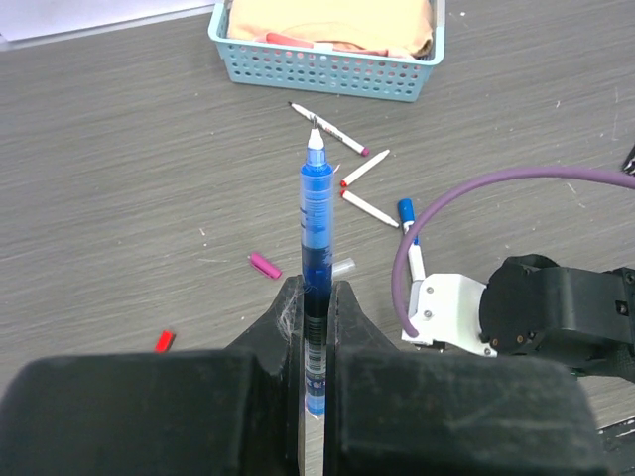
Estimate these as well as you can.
Report the depth value at the blue pen near column 315, row 218. Report lengths in millimetres. Answer in a sentence.
The camera sees the blue pen near column 315, row 218 at a depth of 110 millimeters.
The point at column 560, row 24 nearer to the lens than the point at column 143, row 289? Return a boolean.
False
What is the true 3D distance from the blue pen near column 315, row 218 to the point at column 143, row 289, in millimetres? Answer in a sentence.
From the blue pen near column 315, row 218 to the point at column 143, row 289 it is 402 millimeters.
What's the distance between the point at column 560, row 24 and the point at column 431, row 162, in millimetres? Answer in a sentence.
The straight-line distance between the point at column 560, row 24 and the point at column 431, row 162 is 348 millimeters.
The point at column 420, row 51 is how far from the camera, in millimetres? Answer in a sentence.
Looking through the camera, the point at column 420, row 51 is about 495 millimeters away.
When you look at this photo, can you tell me which of the two, the point at column 295, row 298 or the point at column 385, row 262, is positioned farther away from the camera that took it? Answer in a sentence.
In terms of distance to the camera, between the point at column 295, row 298 and the point at column 385, row 262 the larger belongs to the point at column 385, row 262.
